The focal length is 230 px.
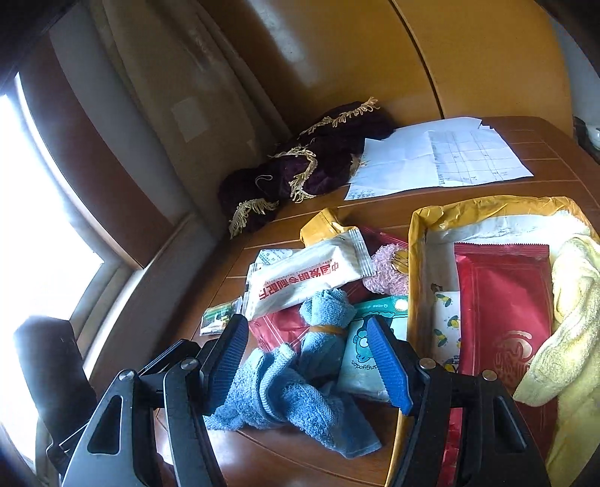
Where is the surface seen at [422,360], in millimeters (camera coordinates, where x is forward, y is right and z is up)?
(74, 45, -40)

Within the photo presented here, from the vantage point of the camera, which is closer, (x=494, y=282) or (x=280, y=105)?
(x=494, y=282)

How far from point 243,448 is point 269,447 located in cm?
2.8

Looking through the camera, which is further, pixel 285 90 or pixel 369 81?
pixel 285 90

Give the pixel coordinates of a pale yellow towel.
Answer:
(570, 321)

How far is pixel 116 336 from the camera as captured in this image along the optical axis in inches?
10.48

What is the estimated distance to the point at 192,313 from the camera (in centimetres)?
33.8

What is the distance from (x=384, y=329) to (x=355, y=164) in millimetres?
369

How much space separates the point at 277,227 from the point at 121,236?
0.920 ft

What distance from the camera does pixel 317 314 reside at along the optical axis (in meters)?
0.169

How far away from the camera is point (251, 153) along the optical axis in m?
0.473

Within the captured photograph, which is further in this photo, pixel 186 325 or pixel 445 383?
pixel 186 325

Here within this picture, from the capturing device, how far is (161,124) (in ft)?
1.002

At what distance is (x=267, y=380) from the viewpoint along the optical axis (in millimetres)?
128

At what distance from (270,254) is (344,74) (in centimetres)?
46.0

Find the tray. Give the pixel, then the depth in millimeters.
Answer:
(416,270), 145 millimeters

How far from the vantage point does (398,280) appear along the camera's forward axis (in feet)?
0.563

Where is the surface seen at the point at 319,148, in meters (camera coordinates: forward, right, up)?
(0.390, 0.025, 0.201)

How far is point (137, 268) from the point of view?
35.4 centimetres
